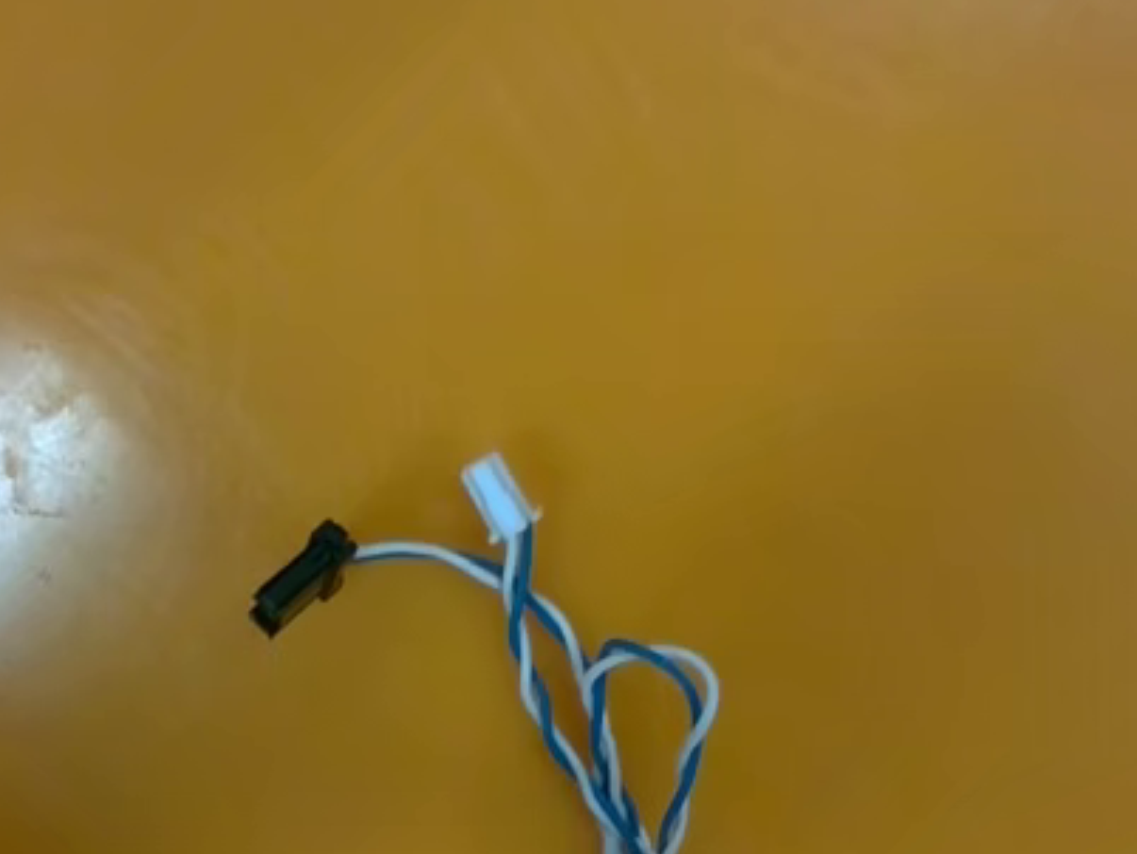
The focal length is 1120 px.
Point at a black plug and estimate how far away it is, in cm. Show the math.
Location: (301, 578)
Opposite edges: (259, 630), (349, 536)
Size in the image = √((349 - 259)² + (630 - 536)²) = 130 px
True size ≈ 1.4 cm
Distance = focal length × true size / size in the image = 1120 × 1.4 / 130 = 12.1 cm
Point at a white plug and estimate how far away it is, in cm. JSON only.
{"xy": [499, 493], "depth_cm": 11.5}
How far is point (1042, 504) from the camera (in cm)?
12.3
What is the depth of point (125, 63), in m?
0.106
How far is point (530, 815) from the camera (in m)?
0.135
